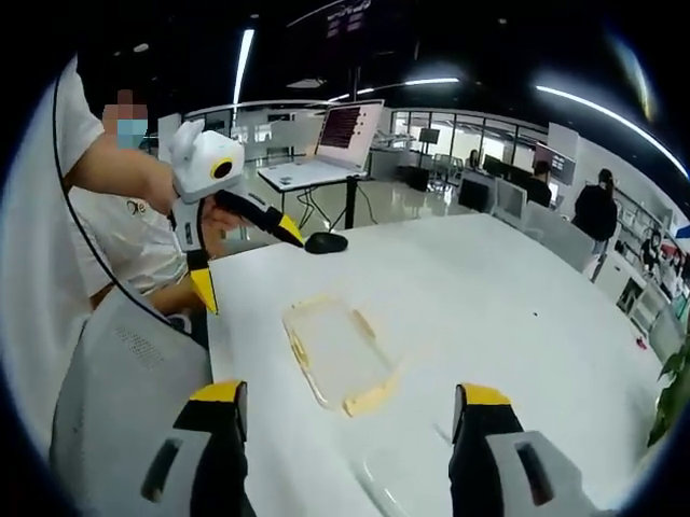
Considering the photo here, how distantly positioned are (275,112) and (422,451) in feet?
19.62

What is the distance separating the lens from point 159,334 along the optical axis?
20.8 centimetres

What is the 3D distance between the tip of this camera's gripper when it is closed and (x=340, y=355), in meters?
0.18

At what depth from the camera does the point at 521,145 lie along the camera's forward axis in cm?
322.9

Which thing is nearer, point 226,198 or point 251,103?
point 226,198

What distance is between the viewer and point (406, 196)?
381.6cm

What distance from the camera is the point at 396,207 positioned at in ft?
10.48

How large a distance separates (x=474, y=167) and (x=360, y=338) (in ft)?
16.83

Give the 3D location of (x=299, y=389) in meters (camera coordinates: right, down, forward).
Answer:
(-0.059, 0.141, 0.252)

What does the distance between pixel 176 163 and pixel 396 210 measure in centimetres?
316.1

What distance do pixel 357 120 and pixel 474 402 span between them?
744mm

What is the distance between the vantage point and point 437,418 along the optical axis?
22.1 cm

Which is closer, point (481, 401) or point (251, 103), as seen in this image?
point (481, 401)

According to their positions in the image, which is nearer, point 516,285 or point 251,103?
point 516,285

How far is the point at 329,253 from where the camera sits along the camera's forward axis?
1.712 feet

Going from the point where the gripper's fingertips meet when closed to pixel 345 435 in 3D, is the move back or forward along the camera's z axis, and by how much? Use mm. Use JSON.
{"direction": "forward", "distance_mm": 78}

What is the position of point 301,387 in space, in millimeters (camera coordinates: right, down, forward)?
(-57, 139, 254)

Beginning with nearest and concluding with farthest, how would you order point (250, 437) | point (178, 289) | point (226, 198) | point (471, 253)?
point (250, 437)
point (226, 198)
point (178, 289)
point (471, 253)

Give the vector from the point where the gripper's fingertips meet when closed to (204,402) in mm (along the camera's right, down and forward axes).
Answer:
(-72, -1, -56)

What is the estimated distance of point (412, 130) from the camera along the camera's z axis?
4723 mm

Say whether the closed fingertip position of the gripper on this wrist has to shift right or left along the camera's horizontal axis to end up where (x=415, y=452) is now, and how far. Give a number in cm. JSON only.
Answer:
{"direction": "right", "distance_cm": 6.5}

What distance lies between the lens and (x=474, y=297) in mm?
415

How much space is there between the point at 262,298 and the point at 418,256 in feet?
1.21

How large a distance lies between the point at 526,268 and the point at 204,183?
2.579 feet

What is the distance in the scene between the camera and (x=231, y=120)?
396.6cm

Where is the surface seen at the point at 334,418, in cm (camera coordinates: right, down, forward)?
(-1.4, 16.4, 22.3)

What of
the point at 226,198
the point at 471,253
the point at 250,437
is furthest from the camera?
the point at 471,253
